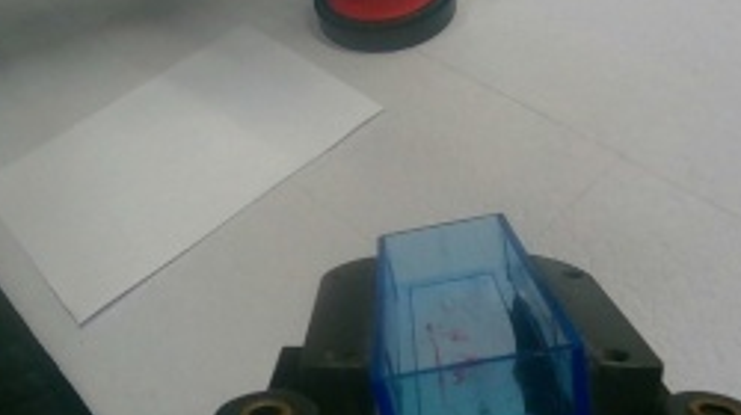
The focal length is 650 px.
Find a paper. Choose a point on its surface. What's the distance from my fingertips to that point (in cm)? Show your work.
Where the fingertips would meet: at (444, 312), depth ~ 11.2 cm
Paper: at (146, 176), depth ~ 26.9 cm
Ahead = object depth - fingertip depth = 26.9 - 11.2 = 15.7 cm
Right of the fingertips ~ -11.2 cm
Down from the fingertips ~ -4.8 cm
Straight-line distance = sqrt(ahead**2 + right**2 + down**2) = sqrt(15.7**2 + (-11.2)**2 + (-4.8)**2) = 19.9 cm
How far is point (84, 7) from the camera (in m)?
0.354
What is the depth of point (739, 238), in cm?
21.8
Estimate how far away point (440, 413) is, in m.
0.076
